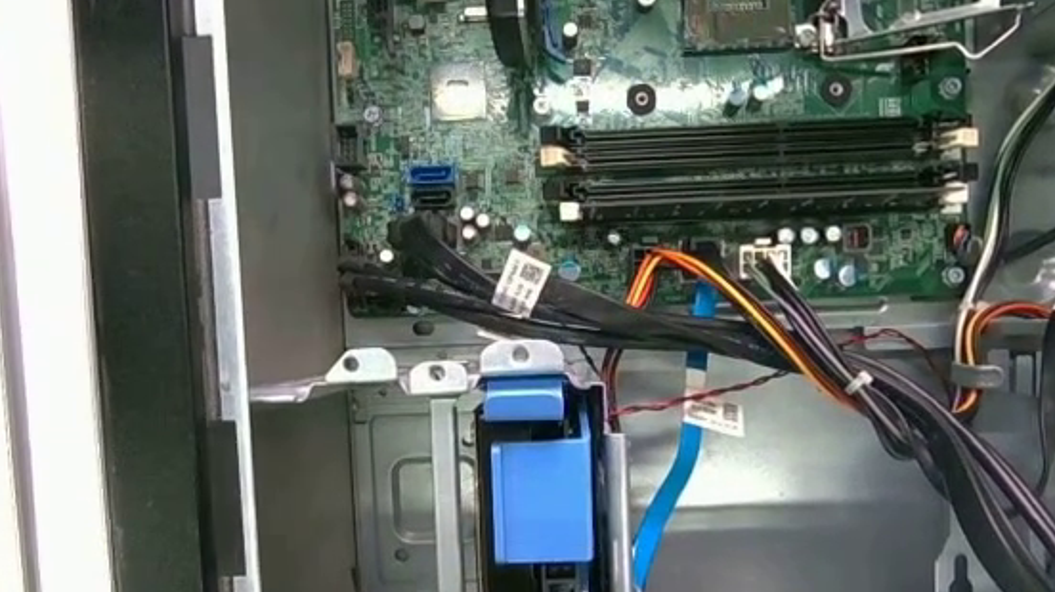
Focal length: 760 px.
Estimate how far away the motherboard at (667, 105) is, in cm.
29.4
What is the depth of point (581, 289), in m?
0.23
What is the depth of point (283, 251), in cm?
22.3
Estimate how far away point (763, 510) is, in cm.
31.9
